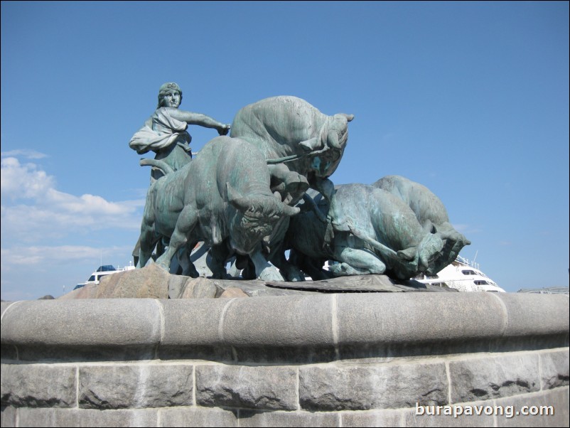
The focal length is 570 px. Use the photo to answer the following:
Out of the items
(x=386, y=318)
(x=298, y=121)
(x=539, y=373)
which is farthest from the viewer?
(x=298, y=121)

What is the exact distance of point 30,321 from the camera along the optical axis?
403cm

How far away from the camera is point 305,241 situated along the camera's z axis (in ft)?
22.1

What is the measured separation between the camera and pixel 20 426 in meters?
4.11

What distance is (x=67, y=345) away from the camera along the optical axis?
3.99 metres

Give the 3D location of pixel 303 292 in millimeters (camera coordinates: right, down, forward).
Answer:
(171, 714, 5145)

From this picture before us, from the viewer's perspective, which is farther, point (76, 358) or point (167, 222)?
point (167, 222)

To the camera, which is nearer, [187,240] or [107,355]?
[107,355]

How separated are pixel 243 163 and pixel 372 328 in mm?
2589

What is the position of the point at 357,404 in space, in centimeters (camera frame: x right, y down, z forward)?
(46, 121, 358)

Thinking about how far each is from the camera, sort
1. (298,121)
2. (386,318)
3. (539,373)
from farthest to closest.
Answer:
(298,121) → (539,373) → (386,318)

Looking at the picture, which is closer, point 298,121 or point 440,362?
point 440,362

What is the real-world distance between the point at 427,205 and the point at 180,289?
309cm

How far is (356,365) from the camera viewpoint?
3650 millimetres

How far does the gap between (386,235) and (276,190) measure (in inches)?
51.6

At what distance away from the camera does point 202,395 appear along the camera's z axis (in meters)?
4.01

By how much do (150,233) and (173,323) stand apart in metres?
3.38

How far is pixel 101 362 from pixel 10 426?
2.89ft

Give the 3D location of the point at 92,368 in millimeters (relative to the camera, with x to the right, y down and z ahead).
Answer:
(-1368, 1096, 4012)

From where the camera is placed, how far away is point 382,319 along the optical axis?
3.58 metres

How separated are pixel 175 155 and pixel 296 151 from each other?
2252mm

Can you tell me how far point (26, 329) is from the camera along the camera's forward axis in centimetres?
401

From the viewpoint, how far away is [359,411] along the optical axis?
3.58 m
